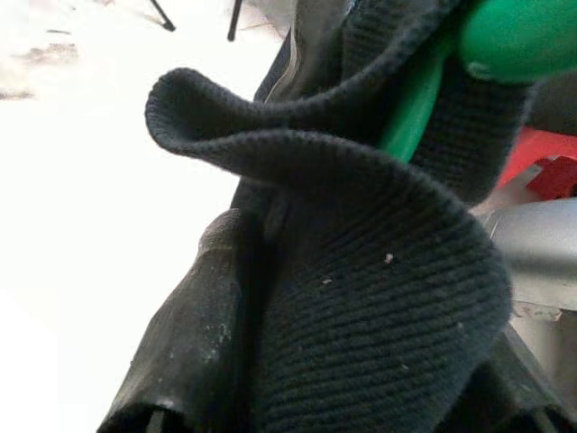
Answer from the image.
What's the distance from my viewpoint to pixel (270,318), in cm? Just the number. 6.1
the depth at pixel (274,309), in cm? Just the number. 6.2
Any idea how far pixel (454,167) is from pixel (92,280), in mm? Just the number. 868
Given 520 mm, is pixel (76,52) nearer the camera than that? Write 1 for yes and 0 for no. 0
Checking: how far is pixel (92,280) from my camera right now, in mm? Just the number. 784
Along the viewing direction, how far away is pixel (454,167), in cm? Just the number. 5.9
